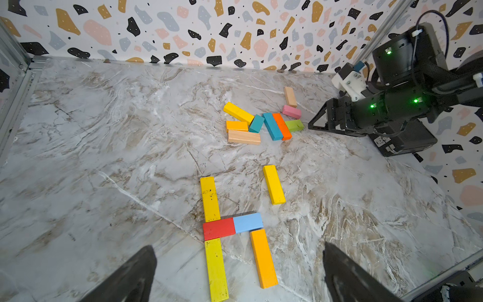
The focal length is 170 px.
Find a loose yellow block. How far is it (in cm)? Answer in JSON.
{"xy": [274, 184], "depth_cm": 40.2}
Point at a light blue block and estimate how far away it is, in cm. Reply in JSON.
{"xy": [247, 222], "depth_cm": 34.3}
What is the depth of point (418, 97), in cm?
26.4
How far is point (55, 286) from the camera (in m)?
0.25
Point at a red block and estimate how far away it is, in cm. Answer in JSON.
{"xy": [219, 229], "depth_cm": 32.5}
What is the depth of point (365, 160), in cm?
53.5
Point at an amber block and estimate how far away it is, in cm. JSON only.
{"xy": [263, 257], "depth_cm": 31.9}
